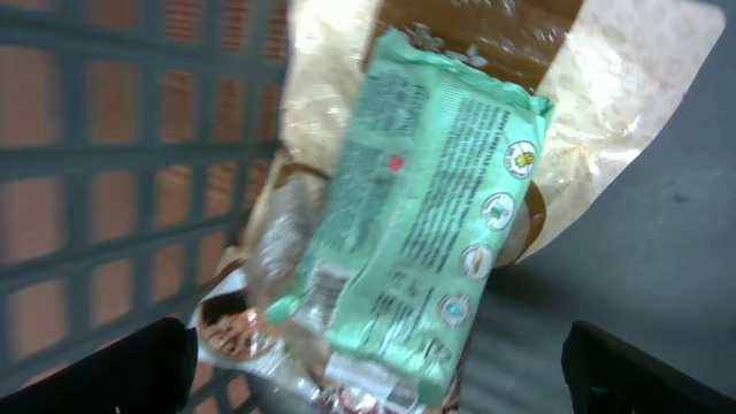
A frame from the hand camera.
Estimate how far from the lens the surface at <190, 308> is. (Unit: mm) about 182 millimetres
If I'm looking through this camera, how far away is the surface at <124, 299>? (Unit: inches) about 5.9 inches
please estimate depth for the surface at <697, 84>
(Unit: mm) about 129 millimetres
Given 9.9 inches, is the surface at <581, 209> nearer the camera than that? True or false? true
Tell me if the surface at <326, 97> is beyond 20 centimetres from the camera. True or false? false
